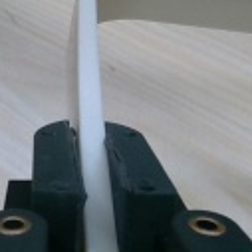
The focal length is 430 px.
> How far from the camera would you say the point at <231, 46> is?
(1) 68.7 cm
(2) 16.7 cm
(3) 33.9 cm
(3)
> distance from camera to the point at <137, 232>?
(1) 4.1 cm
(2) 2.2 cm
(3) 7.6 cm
(3)
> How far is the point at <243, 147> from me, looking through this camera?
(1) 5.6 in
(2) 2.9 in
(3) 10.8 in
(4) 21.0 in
(3)
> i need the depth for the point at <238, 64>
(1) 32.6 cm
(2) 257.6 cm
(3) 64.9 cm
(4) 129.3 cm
(1)
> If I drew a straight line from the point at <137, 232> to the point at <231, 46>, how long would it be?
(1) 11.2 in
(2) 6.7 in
(1)
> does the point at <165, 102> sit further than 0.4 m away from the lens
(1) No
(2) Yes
(1)
